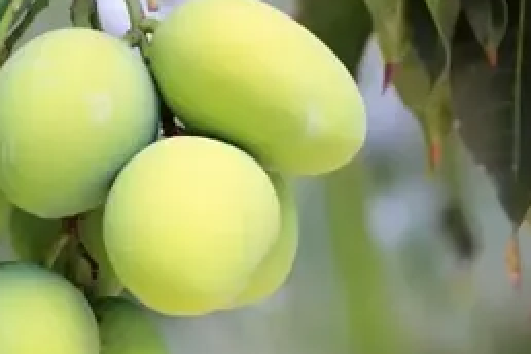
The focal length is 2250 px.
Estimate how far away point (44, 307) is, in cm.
91.1
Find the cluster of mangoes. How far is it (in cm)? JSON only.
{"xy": [81, 186], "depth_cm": 91.0}
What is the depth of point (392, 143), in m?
1.74
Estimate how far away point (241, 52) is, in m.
0.91
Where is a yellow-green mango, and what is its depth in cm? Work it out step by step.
Position in the image: (258, 83)
Opposite edges: (161, 23), (361, 147)
Apparent size = √((361 - 161)² + (147 - 23)²) = 235 px
Actual size ≈ 9.6 cm
Depth = focal length · actual size / apparent size = 2250 · 9.6 / 235 = 91.9 cm
